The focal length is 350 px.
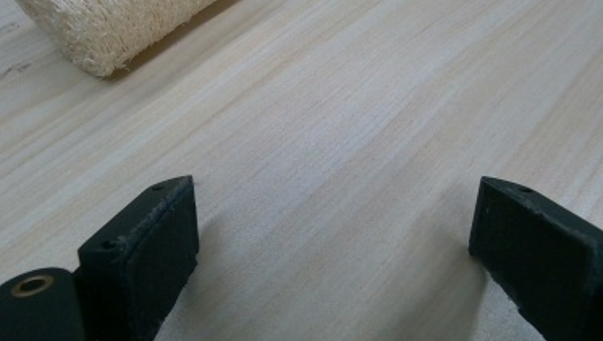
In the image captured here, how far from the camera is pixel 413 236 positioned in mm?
106

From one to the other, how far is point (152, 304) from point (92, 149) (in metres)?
0.075

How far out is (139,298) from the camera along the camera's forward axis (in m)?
0.064

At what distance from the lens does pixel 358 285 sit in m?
0.099

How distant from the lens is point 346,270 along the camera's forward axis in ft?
0.332

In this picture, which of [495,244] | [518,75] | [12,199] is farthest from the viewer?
[518,75]

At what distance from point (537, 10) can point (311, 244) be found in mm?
147

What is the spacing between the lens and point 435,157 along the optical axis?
0.119 meters

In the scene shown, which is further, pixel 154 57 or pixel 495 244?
pixel 154 57

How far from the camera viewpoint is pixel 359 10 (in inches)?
6.10

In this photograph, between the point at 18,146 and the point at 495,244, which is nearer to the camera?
the point at 495,244

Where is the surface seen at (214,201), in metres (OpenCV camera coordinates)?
(-0.028, 0.010, 0.111)

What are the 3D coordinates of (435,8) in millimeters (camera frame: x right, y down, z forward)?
(60, -72, 155)

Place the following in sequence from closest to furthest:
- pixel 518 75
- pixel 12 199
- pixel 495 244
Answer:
pixel 495 244, pixel 12 199, pixel 518 75

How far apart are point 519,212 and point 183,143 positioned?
101 millimetres

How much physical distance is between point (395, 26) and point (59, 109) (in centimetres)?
13.7

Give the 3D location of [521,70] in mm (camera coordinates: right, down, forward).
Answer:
(87, -40, 138)

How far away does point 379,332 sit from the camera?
0.306 ft

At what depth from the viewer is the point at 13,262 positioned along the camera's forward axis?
10.2 centimetres

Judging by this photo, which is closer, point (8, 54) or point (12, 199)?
point (12, 199)

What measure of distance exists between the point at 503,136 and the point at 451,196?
0.107 feet

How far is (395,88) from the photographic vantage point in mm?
133

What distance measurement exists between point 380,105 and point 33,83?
13.3cm
